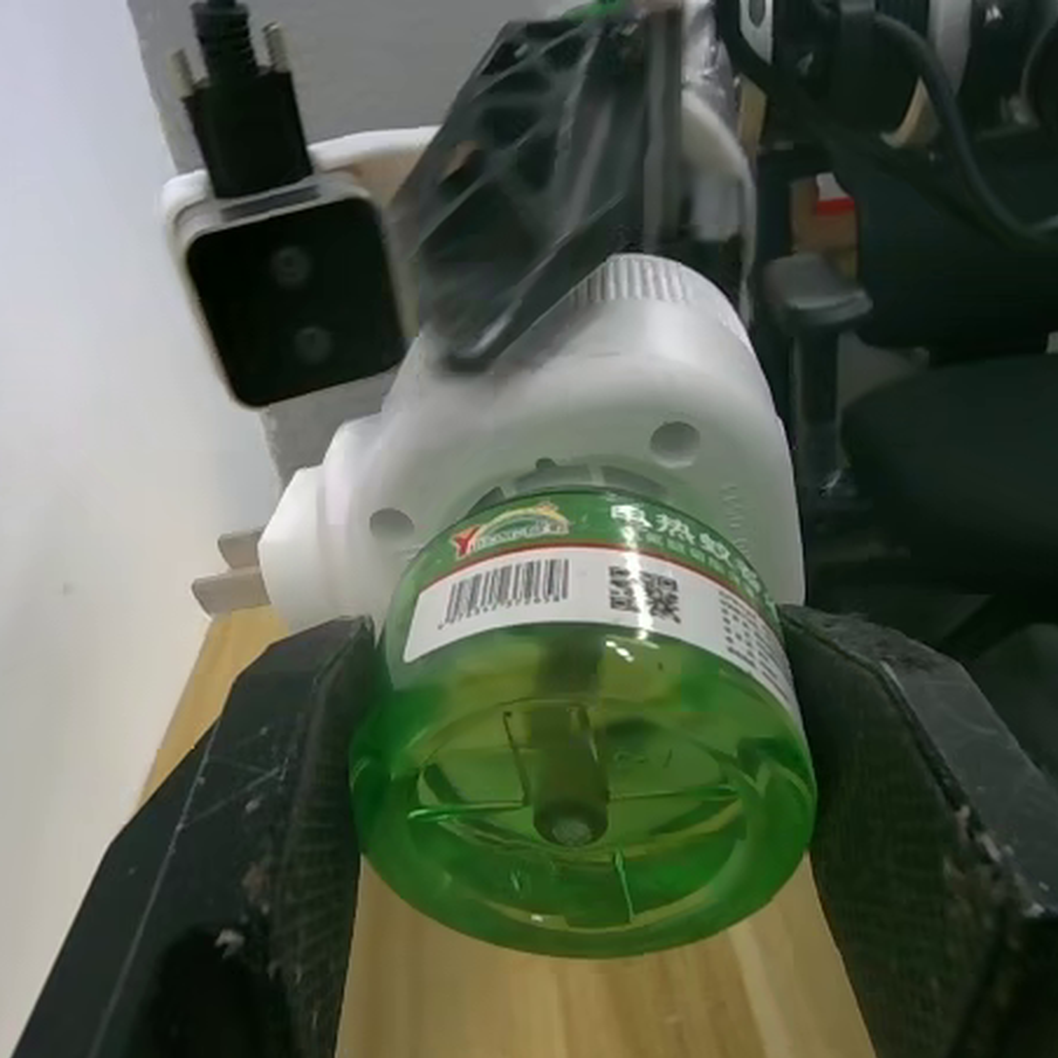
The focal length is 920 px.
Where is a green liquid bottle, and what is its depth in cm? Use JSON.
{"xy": [584, 782], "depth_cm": 8.0}
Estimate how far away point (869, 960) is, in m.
0.074
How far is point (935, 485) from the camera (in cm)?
87.6
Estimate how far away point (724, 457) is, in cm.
10.2
